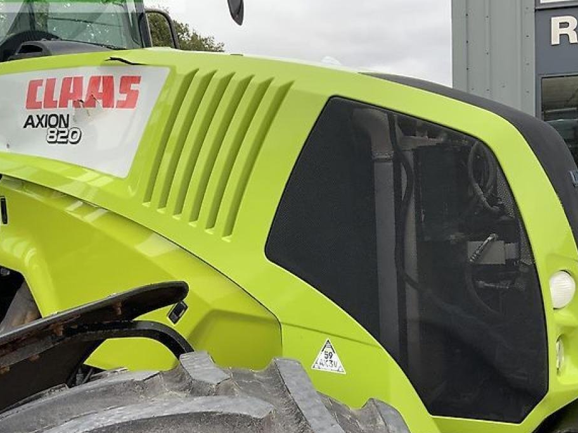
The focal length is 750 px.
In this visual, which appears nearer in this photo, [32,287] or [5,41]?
[32,287]

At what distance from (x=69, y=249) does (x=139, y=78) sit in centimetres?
58

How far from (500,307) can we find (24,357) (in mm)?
1213

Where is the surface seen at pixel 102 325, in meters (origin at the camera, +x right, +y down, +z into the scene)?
(-0.47, 0.28, 1.93)

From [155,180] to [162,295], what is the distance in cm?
47

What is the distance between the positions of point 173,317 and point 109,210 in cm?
38

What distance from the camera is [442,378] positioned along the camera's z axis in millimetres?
2072

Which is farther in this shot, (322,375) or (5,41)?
(5,41)

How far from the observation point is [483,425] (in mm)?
2055

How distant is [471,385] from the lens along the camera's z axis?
81.1 inches

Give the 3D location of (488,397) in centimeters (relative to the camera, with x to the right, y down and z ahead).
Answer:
(55, 50, 206)

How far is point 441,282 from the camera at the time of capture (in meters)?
2.05

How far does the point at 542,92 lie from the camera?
9.84 metres

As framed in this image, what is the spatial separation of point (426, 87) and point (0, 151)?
150 centimetres

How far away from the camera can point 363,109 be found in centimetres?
208

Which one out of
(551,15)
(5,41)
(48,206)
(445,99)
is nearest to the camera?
(445,99)

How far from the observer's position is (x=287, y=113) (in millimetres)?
2137

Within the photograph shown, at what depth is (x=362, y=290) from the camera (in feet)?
6.80

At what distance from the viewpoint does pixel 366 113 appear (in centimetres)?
207

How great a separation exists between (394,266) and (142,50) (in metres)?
1.13

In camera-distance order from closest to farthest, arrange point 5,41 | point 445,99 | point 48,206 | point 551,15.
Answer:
point 445,99, point 48,206, point 5,41, point 551,15

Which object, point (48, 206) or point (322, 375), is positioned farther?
point (48, 206)

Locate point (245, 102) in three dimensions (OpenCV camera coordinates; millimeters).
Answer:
(-126, -332, 2195)
